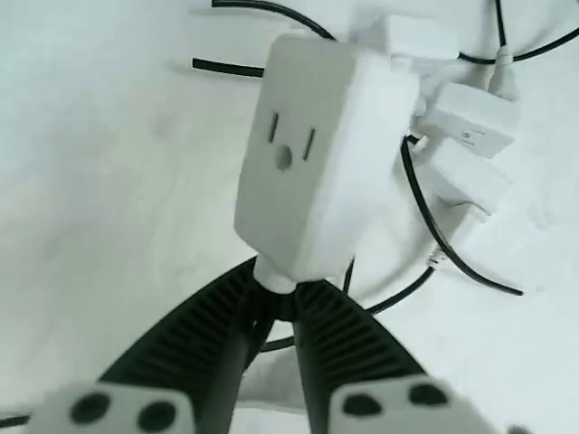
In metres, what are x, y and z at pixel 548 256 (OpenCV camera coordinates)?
(0.167, 0.029, 0.260)

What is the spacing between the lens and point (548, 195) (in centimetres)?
26.6

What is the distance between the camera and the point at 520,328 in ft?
0.827

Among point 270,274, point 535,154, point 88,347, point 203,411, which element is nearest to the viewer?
point 203,411

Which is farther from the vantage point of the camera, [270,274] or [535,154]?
[535,154]

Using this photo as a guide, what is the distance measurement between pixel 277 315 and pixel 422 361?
0.158 m

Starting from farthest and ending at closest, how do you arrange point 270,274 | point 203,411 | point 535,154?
point 535,154 → point 270,274 → point 203,411

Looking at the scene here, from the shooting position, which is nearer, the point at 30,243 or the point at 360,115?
the point at 360,115

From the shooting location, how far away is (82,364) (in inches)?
8.52

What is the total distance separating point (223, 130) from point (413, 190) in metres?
0.118

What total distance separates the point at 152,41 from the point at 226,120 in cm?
6.5

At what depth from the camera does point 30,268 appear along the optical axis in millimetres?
220

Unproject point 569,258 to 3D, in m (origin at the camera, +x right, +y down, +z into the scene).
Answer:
(0.182, 0.030, 0.262)

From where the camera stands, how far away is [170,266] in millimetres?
229

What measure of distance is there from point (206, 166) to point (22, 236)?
0.345ft

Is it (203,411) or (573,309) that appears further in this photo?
(573,309)

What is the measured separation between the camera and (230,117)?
24.6 centimetres

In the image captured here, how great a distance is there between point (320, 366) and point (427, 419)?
0.025 metres

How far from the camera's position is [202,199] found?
0.237 meters

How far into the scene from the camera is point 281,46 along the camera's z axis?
90mm

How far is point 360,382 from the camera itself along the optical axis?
83mm

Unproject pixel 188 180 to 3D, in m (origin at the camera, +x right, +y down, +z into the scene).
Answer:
(-0.055, -0.018, 0.237)

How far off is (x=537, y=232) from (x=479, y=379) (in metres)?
0.099
